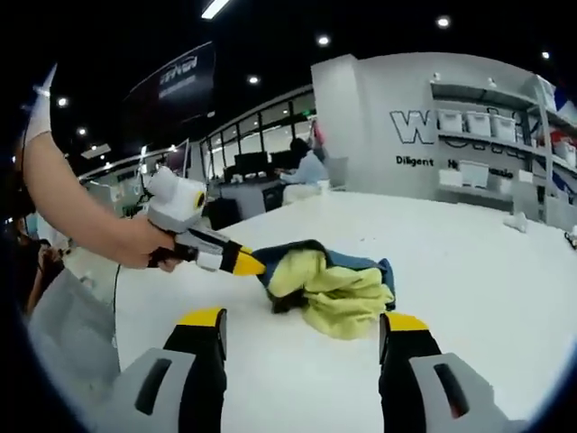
1. Which lies at the greater depth: the surface at (178, 267) or the surface at (314, 126)?
The surface at (314, 126).
2. Tell me the distance from the camera to the surface at (286, 365).
About 18 centimeters.
3. How far apart are the surface at (286, 365) and the surface at (178, 267) in real space, point to point?
About 39 centimeters.
4. Please report the distance between the lens and the surface at (218, 128).
About 505 centimeters.
5. Does the surface at (412, 105) lie beyond 80 centimeters of the camera?
Yes.
